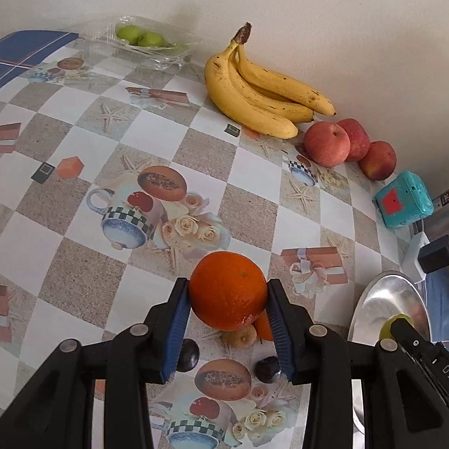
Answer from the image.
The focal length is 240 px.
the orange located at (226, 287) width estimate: 36 mm.
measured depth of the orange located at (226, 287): 102 mm.
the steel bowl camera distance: 289 mm.
